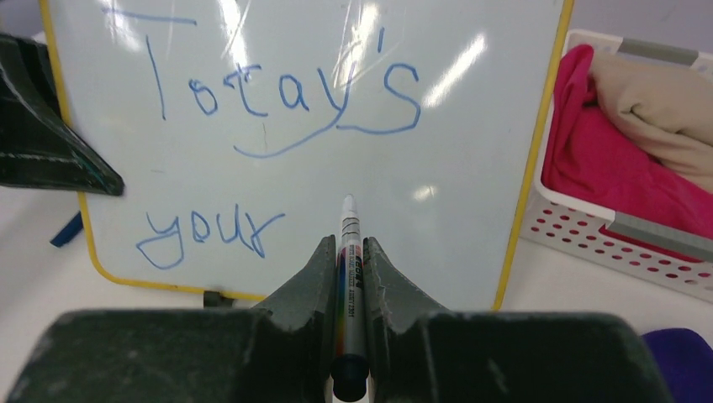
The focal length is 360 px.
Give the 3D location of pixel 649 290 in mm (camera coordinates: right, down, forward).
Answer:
(272, 82, 332)

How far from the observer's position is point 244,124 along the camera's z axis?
27.2cm

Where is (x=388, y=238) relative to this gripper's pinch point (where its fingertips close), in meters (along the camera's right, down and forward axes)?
(0.028, 0.012, 0.137)

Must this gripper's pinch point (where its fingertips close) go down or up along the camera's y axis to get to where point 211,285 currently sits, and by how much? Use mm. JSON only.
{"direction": "down", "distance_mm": 56}

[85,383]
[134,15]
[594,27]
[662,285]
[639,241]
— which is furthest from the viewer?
[594,27]

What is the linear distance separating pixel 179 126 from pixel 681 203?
0.417 m

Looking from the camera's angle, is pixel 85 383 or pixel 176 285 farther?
pixel 176 285

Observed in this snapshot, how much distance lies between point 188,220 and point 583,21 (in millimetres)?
582

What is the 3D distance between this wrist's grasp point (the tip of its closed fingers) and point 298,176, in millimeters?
141

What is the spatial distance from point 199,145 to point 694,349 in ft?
1.353

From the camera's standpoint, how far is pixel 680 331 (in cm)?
29.0

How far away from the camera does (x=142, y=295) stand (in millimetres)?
342

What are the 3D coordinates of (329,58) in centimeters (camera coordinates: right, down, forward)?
(-1.7, -9.9, 24.9)

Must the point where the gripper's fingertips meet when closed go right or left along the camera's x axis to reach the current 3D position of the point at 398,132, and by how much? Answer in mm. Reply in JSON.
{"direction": "right", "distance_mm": 33}

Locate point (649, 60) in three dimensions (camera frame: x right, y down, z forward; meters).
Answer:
(0.354, -0.172, 0.433)

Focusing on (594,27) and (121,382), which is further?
(594,27)

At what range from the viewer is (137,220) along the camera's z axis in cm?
30.7

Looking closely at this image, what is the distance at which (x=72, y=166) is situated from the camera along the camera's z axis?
277 millimetres

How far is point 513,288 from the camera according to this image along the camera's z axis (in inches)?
13.26

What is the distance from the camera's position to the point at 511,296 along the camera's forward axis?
1.090 feet

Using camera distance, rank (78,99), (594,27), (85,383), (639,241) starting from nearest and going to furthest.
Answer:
(85,383)
(78,99)
(639,241)
(594,27)

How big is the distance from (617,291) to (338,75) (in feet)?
1.037

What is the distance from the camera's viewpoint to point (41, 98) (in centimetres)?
26.2

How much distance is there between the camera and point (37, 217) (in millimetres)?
400

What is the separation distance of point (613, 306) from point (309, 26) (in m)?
0.348

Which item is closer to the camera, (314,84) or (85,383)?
(85,383)

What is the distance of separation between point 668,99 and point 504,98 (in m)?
0.191
